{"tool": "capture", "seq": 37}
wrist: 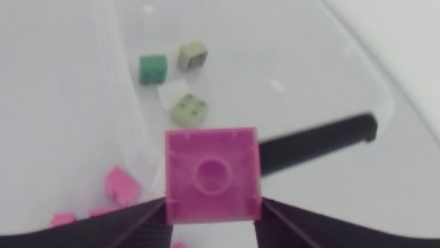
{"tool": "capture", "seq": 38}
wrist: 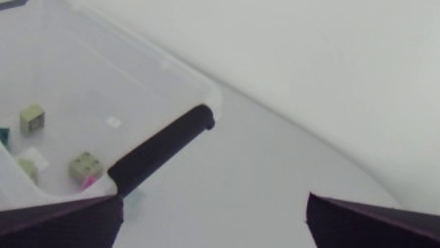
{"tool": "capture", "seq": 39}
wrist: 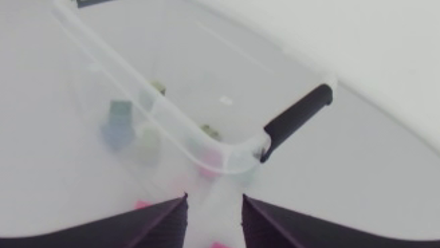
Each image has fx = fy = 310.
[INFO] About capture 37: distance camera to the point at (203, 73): 0.402 m.
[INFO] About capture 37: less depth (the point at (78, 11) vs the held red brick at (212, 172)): The held red brick at (212, 172).
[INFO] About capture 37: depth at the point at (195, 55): 0.373 m.
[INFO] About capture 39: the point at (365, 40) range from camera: 0.577 m.
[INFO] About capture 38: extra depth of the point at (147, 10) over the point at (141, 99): 0.326 m.
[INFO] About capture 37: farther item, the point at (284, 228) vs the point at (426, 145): The point at (426, 145).
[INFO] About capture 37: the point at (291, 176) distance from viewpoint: 0.351 m.
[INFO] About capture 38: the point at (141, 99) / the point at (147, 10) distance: 0.406 m.
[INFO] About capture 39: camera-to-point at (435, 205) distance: 0.451 m.
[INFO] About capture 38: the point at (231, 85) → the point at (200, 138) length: 0.207 m.
